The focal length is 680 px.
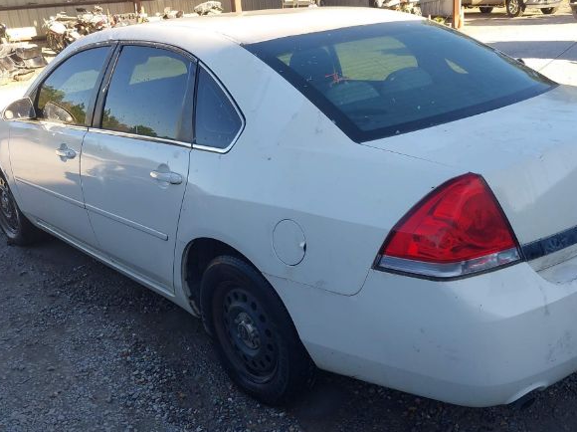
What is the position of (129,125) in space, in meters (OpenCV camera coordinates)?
(-0.80, -0.45, 3.51)

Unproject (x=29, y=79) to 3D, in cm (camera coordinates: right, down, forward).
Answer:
(-635, -335, 1722)

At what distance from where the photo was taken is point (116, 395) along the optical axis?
10.8ft

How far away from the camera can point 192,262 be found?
324 centimetres

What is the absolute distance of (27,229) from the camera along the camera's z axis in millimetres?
5175

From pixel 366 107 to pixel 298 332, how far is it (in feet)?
3.08

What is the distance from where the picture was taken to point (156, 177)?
3.18 meters

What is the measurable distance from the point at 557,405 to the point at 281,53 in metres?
1.94

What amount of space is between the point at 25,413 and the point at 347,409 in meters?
1.52

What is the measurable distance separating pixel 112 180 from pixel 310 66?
1251 mm

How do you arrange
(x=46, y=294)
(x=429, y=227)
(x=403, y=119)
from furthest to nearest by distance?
1. (x=46, y=294)
2. (x=403, y=119)
3. (x=429, y=227)

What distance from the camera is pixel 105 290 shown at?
4487mm

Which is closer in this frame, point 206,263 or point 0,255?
point 206,263

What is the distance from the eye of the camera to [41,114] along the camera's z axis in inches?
176

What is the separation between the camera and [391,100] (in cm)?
281

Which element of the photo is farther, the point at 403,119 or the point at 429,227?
the point at 403,119

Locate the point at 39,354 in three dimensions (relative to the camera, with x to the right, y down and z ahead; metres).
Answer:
(-1.35, 0.76, 3.74)

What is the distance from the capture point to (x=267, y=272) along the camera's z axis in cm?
262

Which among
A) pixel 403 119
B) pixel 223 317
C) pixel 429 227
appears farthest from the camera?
pixel 223 317

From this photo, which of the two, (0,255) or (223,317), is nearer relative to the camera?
(223,317)

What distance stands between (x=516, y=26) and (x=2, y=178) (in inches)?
719

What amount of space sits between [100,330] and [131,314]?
0.23 m

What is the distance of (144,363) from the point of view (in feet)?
11.6
